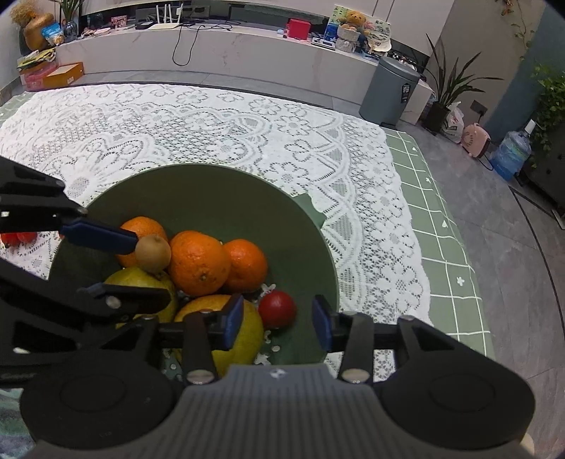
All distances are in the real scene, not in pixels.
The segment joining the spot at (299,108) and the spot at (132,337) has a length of 49 cm.
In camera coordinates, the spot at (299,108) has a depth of 46 cm.
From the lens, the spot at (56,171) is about 27 cm away.
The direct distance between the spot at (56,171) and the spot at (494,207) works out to 194 cm.
